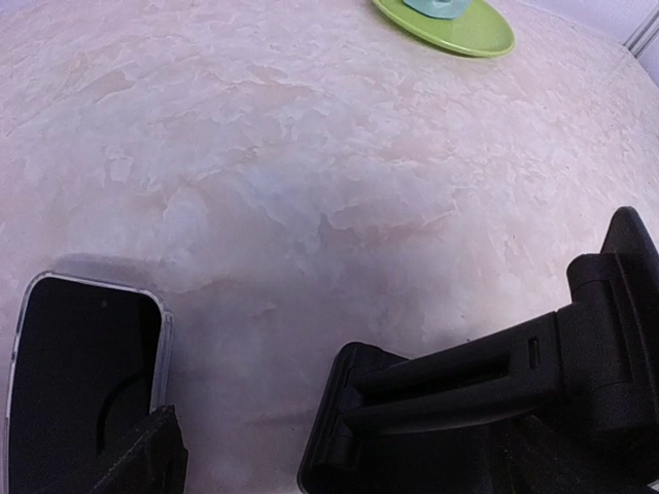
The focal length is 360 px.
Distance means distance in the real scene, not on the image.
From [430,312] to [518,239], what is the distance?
80 millimetres

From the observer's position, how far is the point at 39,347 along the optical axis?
11.4cm

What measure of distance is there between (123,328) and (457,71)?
0.290m

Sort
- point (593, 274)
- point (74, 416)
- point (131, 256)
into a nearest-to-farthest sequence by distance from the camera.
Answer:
point (593, 274) → point (74, 416) → point (131, 256)

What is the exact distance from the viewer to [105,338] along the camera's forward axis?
0.400 feet

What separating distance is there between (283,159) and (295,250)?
0.180 ft

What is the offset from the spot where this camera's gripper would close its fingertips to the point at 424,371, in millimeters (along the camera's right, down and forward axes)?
(30, -10, 18)

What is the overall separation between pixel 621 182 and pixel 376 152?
0.801 ft

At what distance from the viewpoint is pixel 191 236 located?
16.9 cm

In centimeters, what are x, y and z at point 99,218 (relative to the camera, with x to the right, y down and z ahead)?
(-12.1, -1.5, 16.3)

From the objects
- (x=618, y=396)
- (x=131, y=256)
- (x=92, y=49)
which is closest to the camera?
(x=618, y=396)

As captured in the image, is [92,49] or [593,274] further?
[92,49]

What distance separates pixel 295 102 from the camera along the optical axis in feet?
0.706

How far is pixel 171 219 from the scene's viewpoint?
171 millimetres

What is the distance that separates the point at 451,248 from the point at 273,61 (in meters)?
0.171

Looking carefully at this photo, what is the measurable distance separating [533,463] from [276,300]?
12.5cm

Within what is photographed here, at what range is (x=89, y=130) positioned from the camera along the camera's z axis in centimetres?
18.3

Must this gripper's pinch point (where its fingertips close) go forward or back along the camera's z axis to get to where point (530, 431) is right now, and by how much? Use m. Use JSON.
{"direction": "back", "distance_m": 0.023}

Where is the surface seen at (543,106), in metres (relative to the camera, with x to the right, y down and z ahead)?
(0.190, -0.126, 0.270)

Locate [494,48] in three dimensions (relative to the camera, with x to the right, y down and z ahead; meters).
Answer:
(0.150, -0.182, 0.276)

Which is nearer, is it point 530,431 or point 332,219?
point 530,431

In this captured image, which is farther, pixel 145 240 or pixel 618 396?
pixel 145 240

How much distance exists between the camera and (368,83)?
0.233m

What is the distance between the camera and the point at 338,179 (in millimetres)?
196

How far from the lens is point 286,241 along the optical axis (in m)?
0.177

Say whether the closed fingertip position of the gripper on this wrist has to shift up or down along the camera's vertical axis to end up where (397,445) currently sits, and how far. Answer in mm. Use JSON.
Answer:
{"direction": "down", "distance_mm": 32}

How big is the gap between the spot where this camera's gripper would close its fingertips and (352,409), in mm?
36
